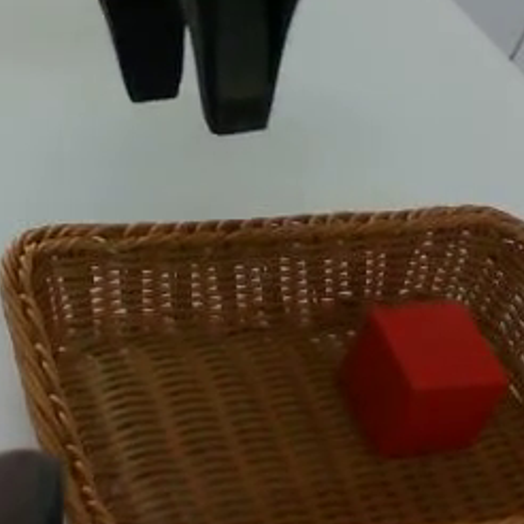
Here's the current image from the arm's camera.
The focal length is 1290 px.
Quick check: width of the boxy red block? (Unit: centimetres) 7.4 cm.
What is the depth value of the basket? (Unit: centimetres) 63.3 cm.
